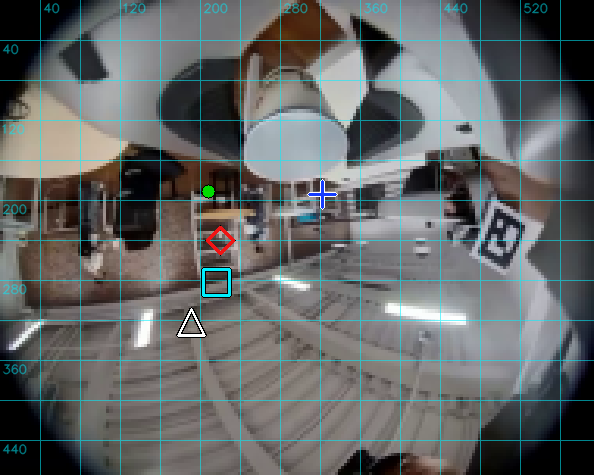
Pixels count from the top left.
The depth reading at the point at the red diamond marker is 370 centimetres.
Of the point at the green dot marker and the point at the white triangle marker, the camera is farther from the point at the green dot marker.
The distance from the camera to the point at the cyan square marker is 353 centimetres.
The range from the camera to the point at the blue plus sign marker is 424 centimetres.
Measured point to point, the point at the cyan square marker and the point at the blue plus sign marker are 411 centimetres apart.
